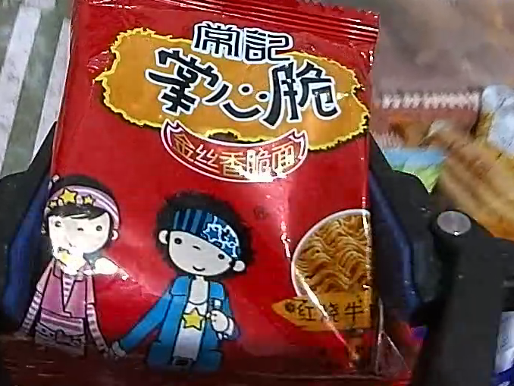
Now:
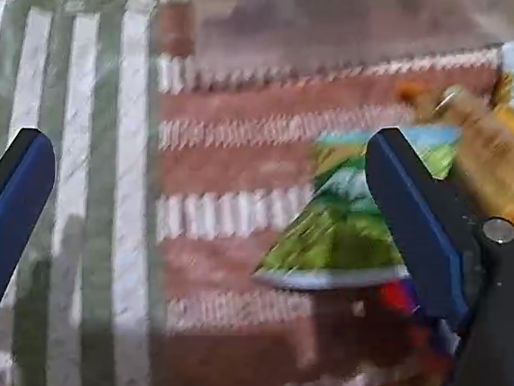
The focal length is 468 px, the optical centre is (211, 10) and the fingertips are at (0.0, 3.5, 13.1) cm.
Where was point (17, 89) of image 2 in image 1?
[47, 93]
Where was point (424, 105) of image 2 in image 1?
[413, 136]
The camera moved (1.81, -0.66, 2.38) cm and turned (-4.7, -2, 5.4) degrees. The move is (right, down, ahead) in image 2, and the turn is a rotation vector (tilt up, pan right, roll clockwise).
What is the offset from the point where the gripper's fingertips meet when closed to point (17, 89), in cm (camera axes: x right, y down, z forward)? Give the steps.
In image 1: (47, 93)
Lens distortion: too large to triangulate
Estimated depth ~ 19.2 cm
Right of the camera ~ -8.6 cm
Down from the camera ~ 3.5 cm
Offset = (right, down, depth) - fingertips = (-8.6, 3.5, 19.2) - (0.0, 3.5, 13.1) = (-8.6, 0.0, 6.1) cm
Between the fingers? no
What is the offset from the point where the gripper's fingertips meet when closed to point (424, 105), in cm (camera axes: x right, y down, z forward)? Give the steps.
In image 1: (413, 136)
Lens distortion: too large to triangulate
Estimated depth ~ 19.5 cm
Right of the camera ~ 9.7 cm
Down from the camera ~ 4.3 cm
Offset = (right, down, depth) - fingertips = (9.7, 4.3, 19.5) - (0.0, 3.5, 13.1) = (9.7, 0.8, 6.4) cm
Between the fingers? no
